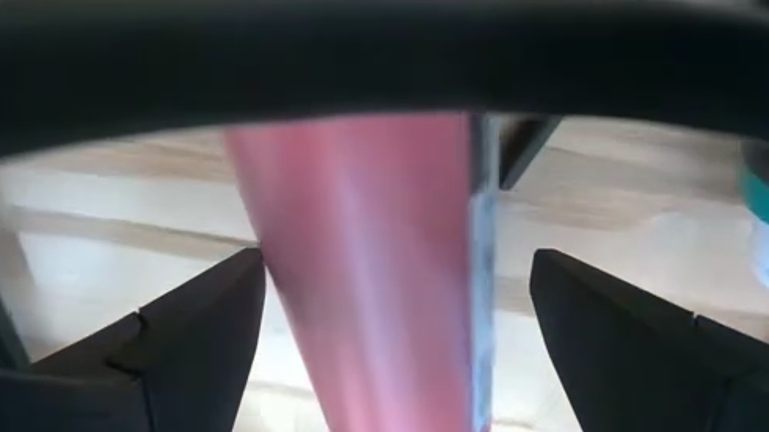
What is the vertical displacement of the bottle seen at [366, 187] from the gripper axis in the gripper's frame in cm? Number only. Use signs: + is up. -> 2.7
Side offset from my fingertips to the bottle seen at [366, 187] in cm? Number only. Positive means left. -> 1.0
